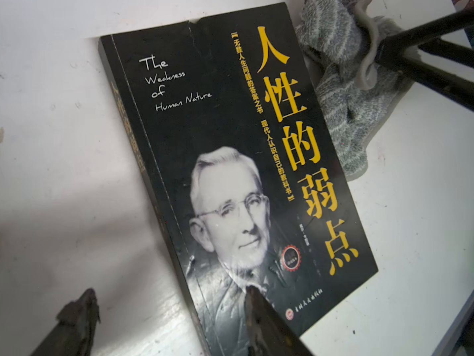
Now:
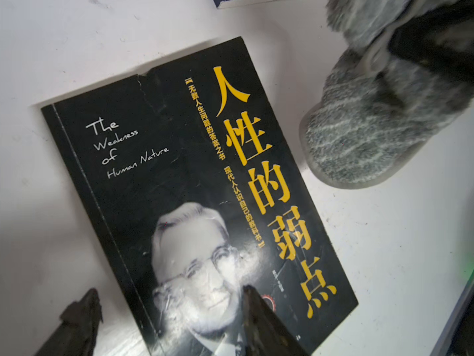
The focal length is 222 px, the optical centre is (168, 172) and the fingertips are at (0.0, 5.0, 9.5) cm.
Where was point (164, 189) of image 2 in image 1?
[205, 130]
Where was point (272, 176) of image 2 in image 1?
[305, 136]
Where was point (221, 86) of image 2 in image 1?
[263, 45]
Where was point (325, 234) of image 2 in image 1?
[351, 199]
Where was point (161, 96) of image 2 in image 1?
[208, 44]
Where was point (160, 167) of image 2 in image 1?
[203, 109]
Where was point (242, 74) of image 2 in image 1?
[283, 37]
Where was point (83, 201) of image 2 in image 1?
[132, 127]
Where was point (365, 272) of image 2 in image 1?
[382, 251]
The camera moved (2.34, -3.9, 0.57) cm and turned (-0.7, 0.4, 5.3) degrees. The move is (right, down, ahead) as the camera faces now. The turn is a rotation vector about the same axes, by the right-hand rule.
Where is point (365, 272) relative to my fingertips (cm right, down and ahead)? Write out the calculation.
In image 1: (382, 251)
Lens distortion: small
Corrected for the turn = (382, 251) rotated by (0.7, -0.4, -5.3) degrees = (384, 228)
Disparity in y = 228 - 272 = -44 px
Pixels from centre = 228 - 172 = 56 px
Depth = (focal length × move down - pixels from centre × move ahead) / disparity = (222 × (-3.9) - 56 × 0.57) / (-44) = (-865.8 - 31.92) / (-44) = -897.72 / (-44) = 20.4 cm
Right of the camera ≈ 18.2 cm
Down from the camera ≈ 8.7 cm
Offset = (right, down, depth) - fingertips = (18.2, 8.7, 20.4) - (0.0, 5.0, 9.5) = (18.2, 3.7, 10.9) cm
Would closing now pinch that exact spot? no
